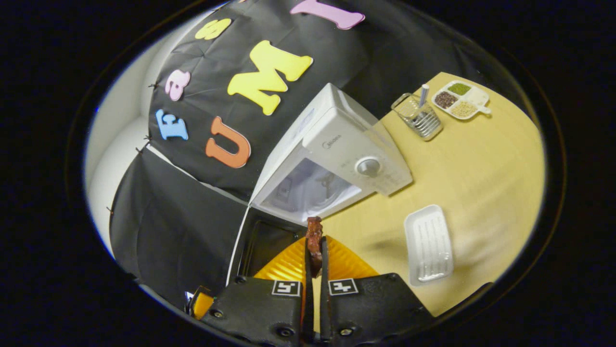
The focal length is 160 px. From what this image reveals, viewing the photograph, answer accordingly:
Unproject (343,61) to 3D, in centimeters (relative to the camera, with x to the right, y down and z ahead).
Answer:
(13.3, -51.4, 43.5)

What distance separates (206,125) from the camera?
2.270ft

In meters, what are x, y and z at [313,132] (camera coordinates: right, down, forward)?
(0.005, -0.076, 0.223)

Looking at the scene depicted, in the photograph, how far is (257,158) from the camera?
84.0 cm

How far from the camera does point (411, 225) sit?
242mm

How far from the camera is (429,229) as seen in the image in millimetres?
209

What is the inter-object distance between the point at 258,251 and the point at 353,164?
0.38 m

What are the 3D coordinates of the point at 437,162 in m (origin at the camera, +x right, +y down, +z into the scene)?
(0.298, -0.039, 0.268)

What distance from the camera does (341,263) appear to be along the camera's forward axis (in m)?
0.09

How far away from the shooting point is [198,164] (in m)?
0.91

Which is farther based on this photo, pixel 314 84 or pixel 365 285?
pixel 314 84

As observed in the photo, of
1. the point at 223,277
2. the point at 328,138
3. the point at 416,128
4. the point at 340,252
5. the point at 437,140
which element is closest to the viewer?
the point at 340,252

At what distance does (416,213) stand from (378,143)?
6.77 inches

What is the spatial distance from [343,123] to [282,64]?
55.0cm

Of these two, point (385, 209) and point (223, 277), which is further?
point (223, 277)

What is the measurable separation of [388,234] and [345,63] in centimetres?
67.2

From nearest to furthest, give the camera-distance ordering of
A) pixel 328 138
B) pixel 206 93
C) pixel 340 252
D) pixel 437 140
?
pixel 340 252, pixel 328 138, pixel 437 140, pixel 206 93

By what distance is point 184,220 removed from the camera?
744 mm

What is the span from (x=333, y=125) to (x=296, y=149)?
8.9cm

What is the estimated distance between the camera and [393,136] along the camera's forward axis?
44.6 cm

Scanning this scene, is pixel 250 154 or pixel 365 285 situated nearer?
pixel 365 285

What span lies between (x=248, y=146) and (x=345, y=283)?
84.3 cm

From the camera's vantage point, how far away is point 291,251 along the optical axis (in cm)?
10.9
